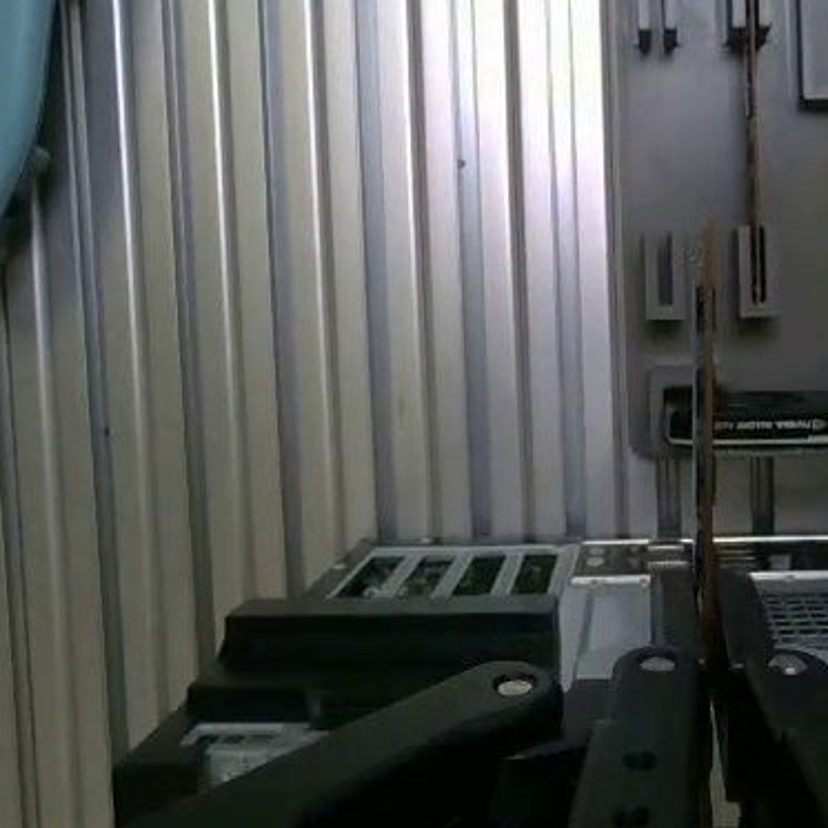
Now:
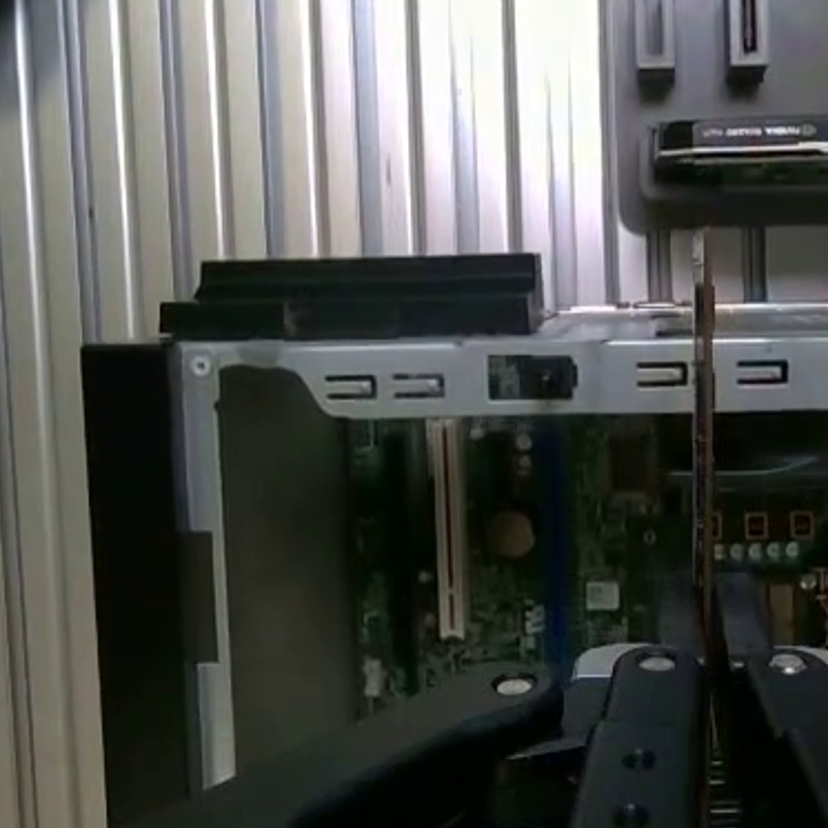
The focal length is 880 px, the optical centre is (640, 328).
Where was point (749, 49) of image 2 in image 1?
[758, 301]
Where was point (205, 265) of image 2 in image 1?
[231, 615]
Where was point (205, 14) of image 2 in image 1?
[219, 246]
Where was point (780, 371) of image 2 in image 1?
hidden
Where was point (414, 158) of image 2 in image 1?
[426, 391]
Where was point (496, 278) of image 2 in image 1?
[514, 637]
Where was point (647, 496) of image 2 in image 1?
hidden
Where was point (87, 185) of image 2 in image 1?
[104, 413]
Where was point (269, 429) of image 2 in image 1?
hidden
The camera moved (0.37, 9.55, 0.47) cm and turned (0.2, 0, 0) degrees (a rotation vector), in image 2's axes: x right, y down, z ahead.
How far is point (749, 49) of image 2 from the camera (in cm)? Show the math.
Same point in image 1: (758, 301)
Lens distortion: small
With the camera's turn undone = (758, 301) rotated by (-0.2, 0, 0) degrees = (758, 304)
Shift in y = 304 − 49 = 255 px
Pixels from centre = 304 − 328 = -24 px
Depth = (focal length × move down − pixels from centre × move ahead) ÷ shift = (880 × 9.55 − (-24) × 0.47) ÷ 255 = (8404 − (-11.28)) ÷ 255 = 8415.28 ÷ 255 = 33.0 cm
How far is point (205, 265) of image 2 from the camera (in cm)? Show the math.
Same point in image 1: (231, 615)
Lens distortion: small
With the camera's turn undone = (231, 615) rotated by (-0.2, 0, 0) degrees = (231, 618)
Shift in y = 618 − 265 = 353 px
Pixels from centre = 618 − 328 = 290 px
Depth = (focal length × move down − pixels from centre × move ahead) ÷ shift = (880 × 9.55 − 290 × 0.47) ÷ 353 = (8404 − 136.3) ÷ 353 = 8267.7 ÷ 353 = 23.4 cm
